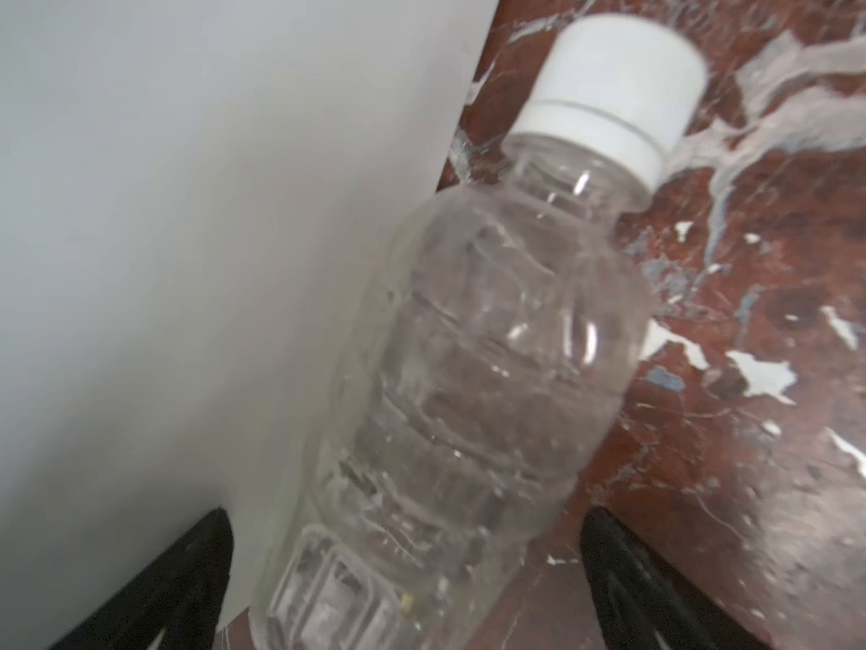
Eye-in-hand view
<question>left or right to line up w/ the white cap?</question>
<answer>Right.</answer>
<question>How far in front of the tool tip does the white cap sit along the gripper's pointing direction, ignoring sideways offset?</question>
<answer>Roughly 1.1 cm.</answer>
